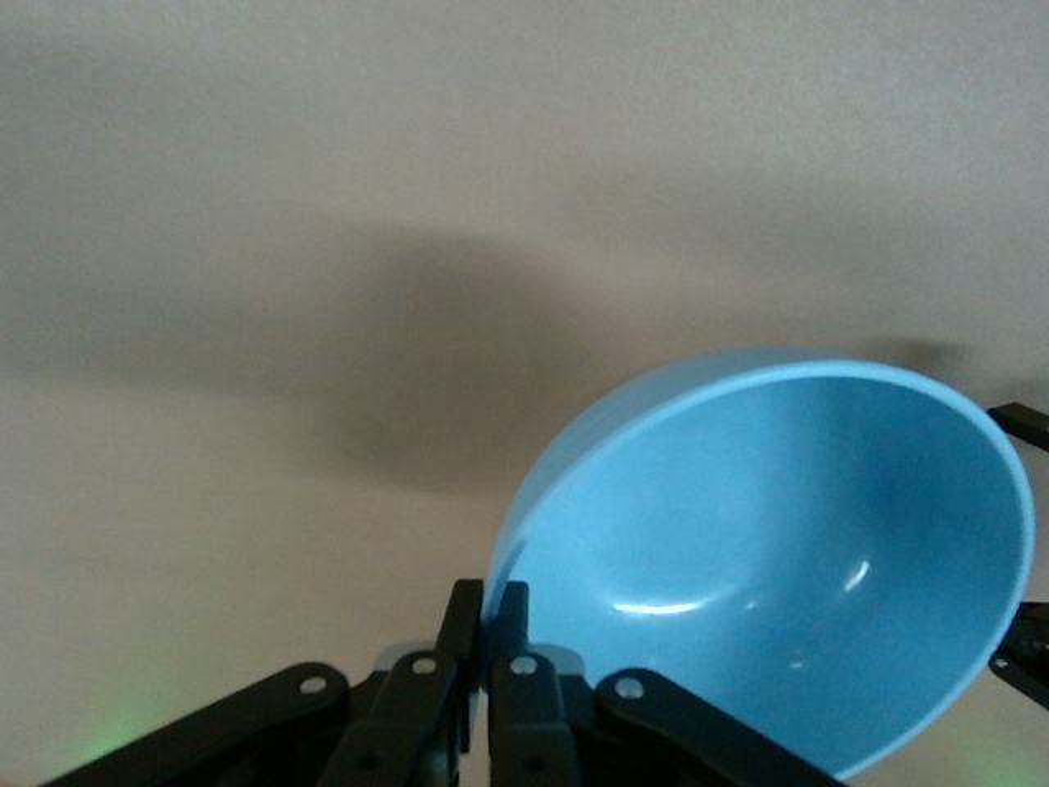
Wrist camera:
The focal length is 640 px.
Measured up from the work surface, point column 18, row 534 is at 0.0 cm.
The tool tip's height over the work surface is 17.2 cm.
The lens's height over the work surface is 29.1 cm.
